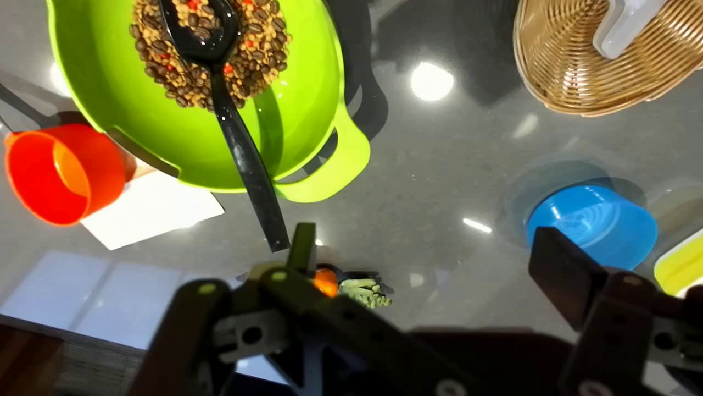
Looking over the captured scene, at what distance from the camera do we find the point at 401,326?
57.4 centimetres

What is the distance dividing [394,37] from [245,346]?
0.287m

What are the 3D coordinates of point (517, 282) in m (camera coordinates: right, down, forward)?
(0.210, 0.107, 0.512)

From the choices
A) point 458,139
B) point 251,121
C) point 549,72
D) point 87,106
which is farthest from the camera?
point 458,139

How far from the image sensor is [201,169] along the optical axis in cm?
33.4

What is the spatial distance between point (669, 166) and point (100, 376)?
3.012 meters

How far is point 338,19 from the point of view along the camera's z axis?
32.6 centimetres

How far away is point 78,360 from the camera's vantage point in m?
2.384

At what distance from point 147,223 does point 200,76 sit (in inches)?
8.09

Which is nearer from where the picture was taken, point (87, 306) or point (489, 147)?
point (489, 147)

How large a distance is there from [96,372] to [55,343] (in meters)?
0.328

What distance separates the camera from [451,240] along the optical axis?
1.541 feet

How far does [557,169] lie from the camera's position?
1.339ft

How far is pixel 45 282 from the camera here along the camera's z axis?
52.3 cm

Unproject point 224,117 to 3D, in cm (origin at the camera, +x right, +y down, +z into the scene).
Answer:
(-9.3, -5.8, 29.4)

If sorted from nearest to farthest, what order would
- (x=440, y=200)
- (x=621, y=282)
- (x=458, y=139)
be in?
(x=621, y=282)
(x=458, y=139)
(x=440, y=200)

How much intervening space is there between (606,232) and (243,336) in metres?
0.463

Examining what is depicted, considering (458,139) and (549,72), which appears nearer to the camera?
(549,72)

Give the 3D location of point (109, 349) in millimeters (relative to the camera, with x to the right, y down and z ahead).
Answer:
(-1401, 876, 2333)

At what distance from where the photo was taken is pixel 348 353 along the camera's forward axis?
8.3cm

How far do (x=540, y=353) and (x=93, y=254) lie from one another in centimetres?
53.7

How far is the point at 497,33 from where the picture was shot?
32.9cm
